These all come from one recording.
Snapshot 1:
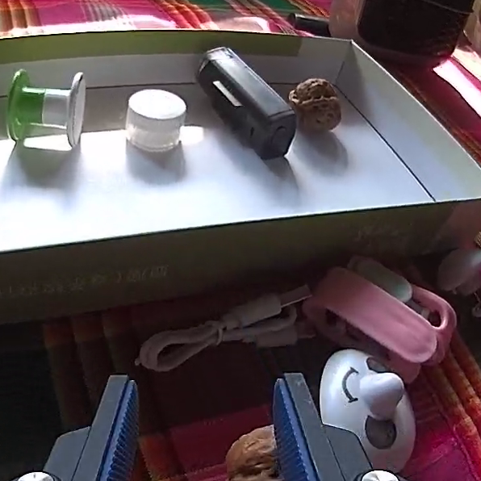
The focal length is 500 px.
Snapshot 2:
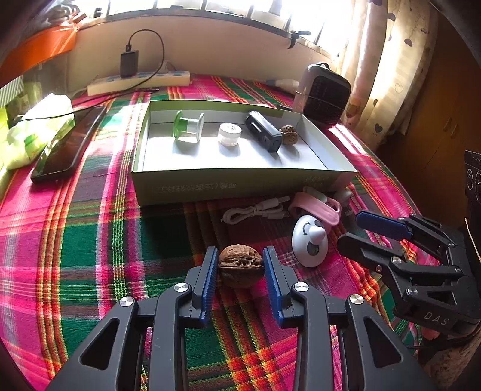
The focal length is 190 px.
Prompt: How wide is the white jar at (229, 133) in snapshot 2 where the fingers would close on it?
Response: 2.7 cm

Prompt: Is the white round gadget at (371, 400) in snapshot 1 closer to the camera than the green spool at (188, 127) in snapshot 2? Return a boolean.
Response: true

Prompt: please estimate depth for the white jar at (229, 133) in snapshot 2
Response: 20.1 cm

